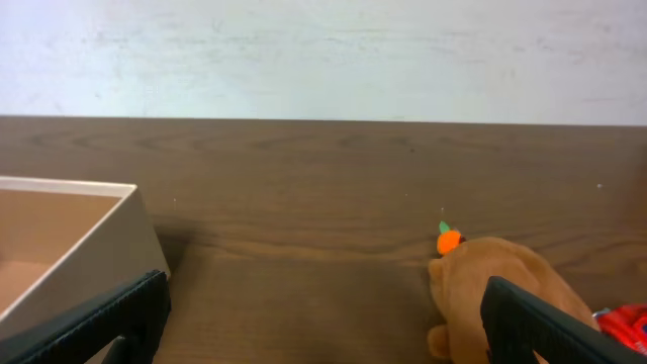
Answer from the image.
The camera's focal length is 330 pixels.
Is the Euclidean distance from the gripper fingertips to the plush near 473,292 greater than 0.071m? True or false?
True
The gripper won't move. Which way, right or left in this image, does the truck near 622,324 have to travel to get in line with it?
Left
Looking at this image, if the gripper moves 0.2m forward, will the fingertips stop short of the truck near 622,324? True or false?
False
